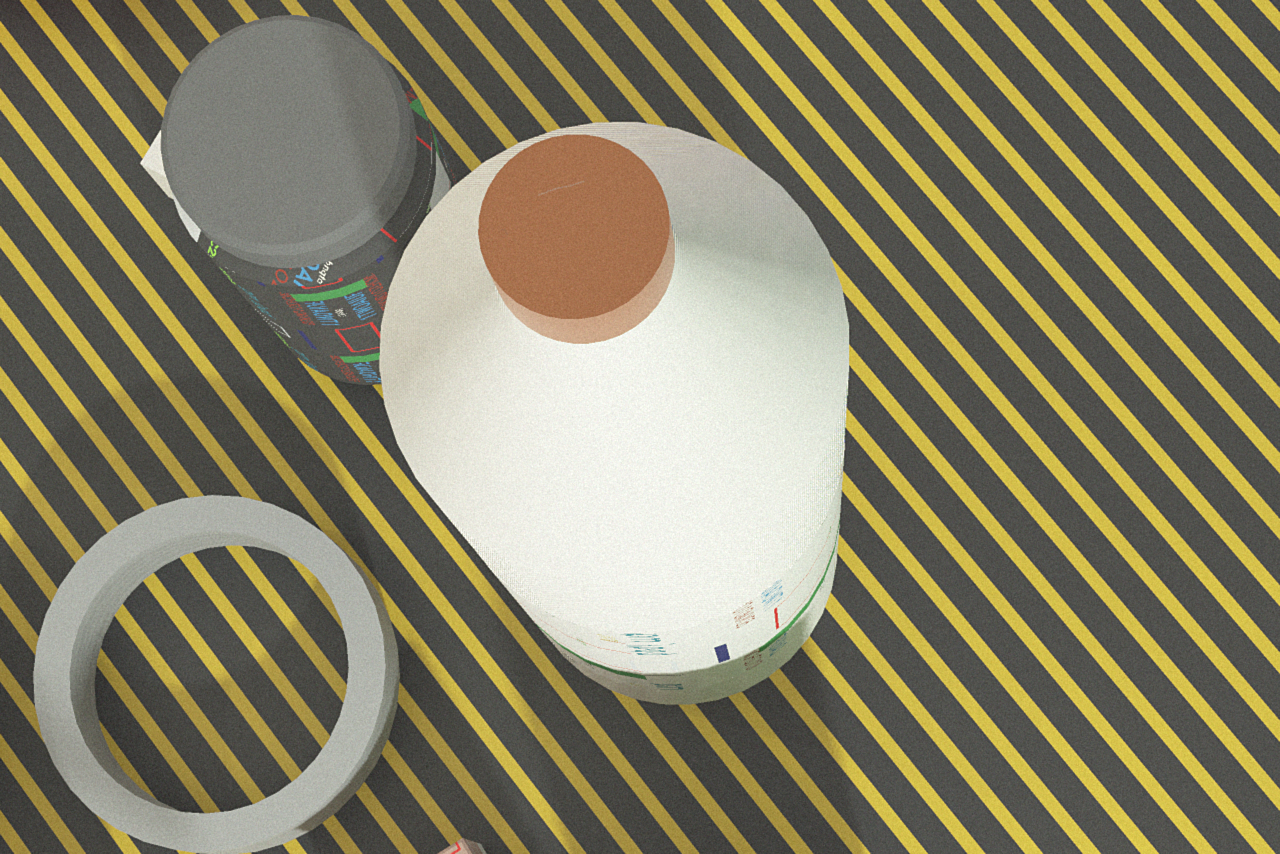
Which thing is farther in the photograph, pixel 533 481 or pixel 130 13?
pixel 130 13

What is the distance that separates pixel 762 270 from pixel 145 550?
0.962 feet

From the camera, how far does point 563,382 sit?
41.3cm

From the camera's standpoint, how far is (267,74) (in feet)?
1.926

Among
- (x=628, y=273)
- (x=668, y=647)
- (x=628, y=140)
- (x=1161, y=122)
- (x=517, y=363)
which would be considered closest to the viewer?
(x=628, y=273)

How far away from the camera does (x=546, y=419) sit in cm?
42.2

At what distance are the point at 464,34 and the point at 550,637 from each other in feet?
0.650

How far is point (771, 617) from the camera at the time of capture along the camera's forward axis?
1.890ft

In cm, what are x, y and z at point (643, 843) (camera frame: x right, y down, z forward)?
(0.1, 11.3, 67.4)

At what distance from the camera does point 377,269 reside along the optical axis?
603mm

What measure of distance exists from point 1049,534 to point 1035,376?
45 mm

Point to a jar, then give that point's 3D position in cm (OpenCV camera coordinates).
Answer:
(304, 180), at (-7.8, -5.8, 58.1)

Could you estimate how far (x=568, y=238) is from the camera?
38.7 centimetres

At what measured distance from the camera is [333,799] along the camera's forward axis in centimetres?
66.5

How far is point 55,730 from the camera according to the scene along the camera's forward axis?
2.190 ft

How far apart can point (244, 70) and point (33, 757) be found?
217 mm

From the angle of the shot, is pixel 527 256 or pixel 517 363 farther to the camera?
pixel 517 363

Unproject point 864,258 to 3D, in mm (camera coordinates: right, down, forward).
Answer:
(64, -48, 704)
